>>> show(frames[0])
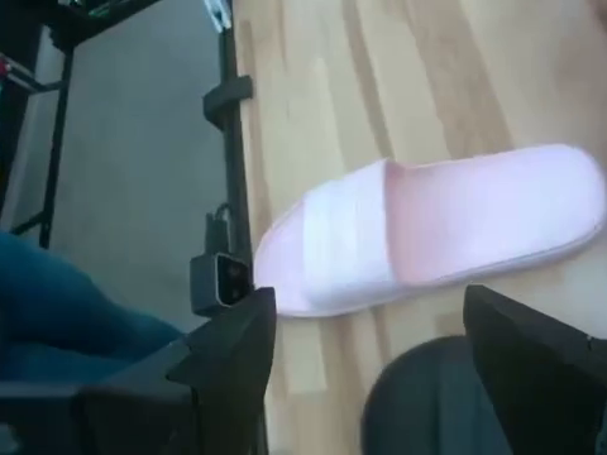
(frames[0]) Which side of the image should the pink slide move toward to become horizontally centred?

left

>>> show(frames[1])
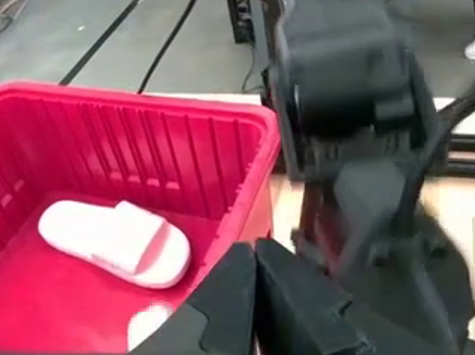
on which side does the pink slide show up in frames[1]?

left

